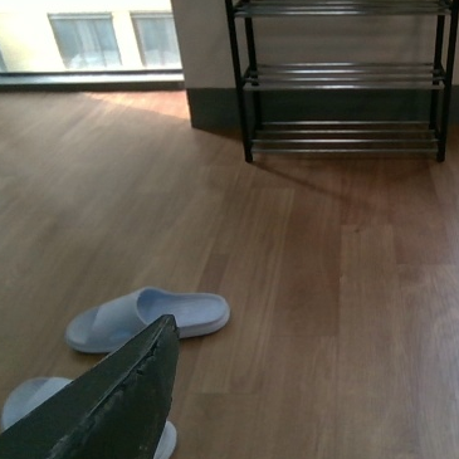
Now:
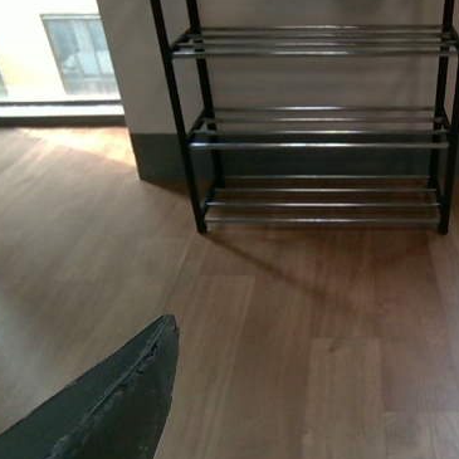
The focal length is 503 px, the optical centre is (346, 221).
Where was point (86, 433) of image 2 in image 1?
on the gripper
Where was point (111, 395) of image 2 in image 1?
on the gripper
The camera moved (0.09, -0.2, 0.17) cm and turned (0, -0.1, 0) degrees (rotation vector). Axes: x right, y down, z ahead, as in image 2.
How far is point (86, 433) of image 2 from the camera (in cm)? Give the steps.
Same point in image 1: it moves with the camera, so can't triangulate
Depth by eye ≈ 6.9 cm
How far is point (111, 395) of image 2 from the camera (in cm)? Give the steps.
Same point in image 1: it moves with the camera, so can't triangulate
Depth by eye ≈ 7.4 cm
